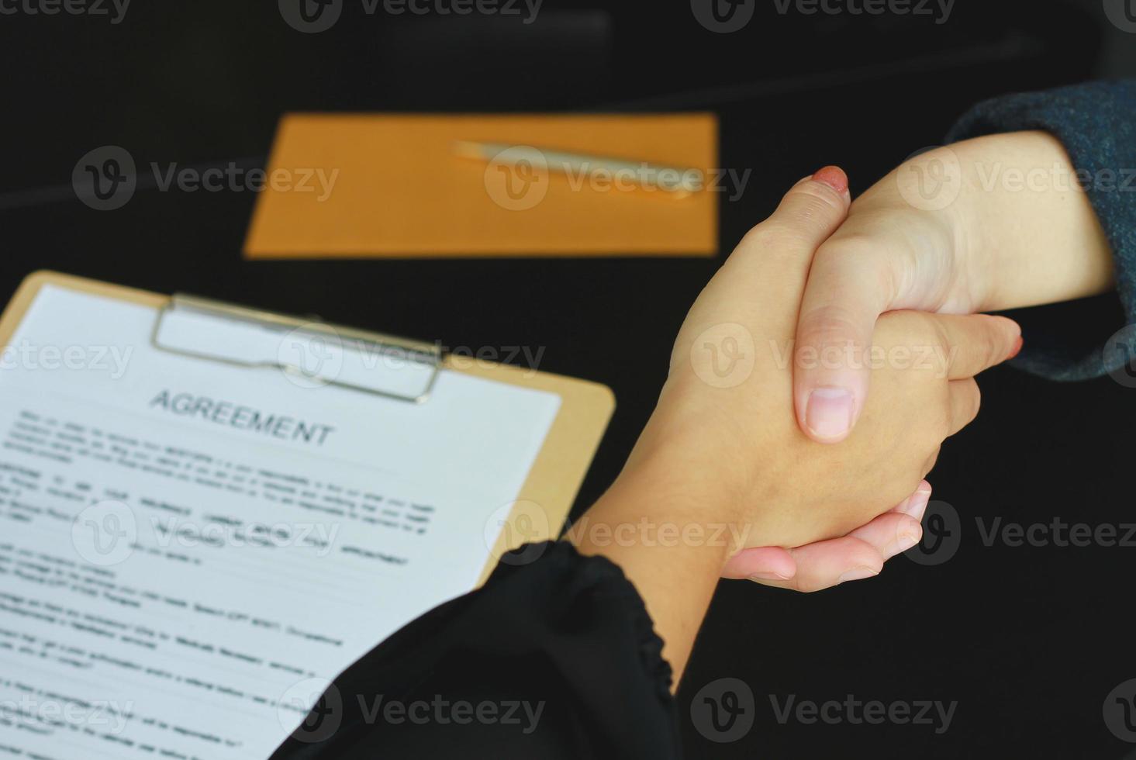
<question>What's the camera depth reading for the metal clipboard clip at [298, 347]?
[a] 634 millimetres [b] 305 millimetres [c] 147 millimetres</question>
<answer>a</answer>
<question>Can u tell how long the brown envelope at [479, 195] is
[a] 207 millimetres [b] 95 millimetres</question>
<answer>a</answer>
<question>Tell me how long the metal clipboard clip at [298, 347] is, end to end.
[a] 119 millimetres [b] 73 millimetres</question>
<answer>a</answer>
